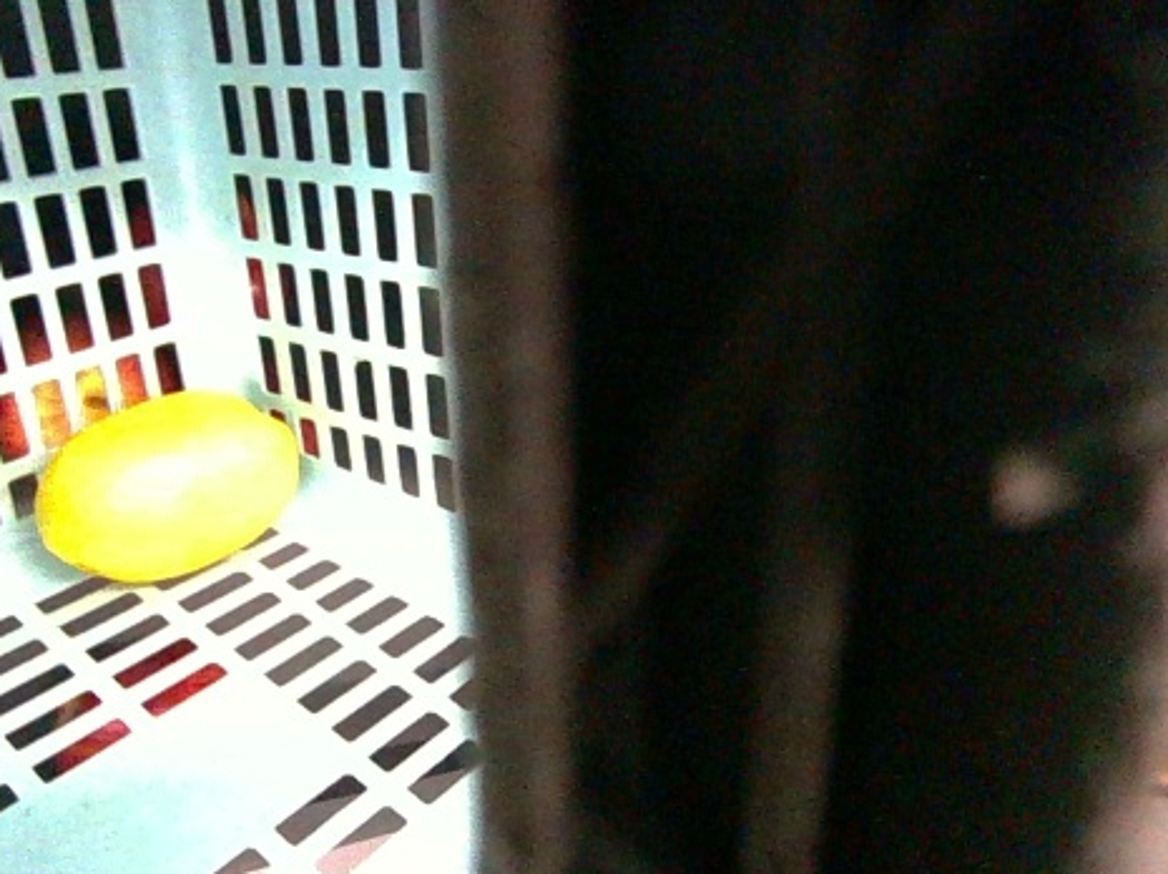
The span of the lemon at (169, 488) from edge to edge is 5.7 cm.
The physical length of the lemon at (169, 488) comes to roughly 8.4 cm.
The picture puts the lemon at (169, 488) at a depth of 31.4 cm.
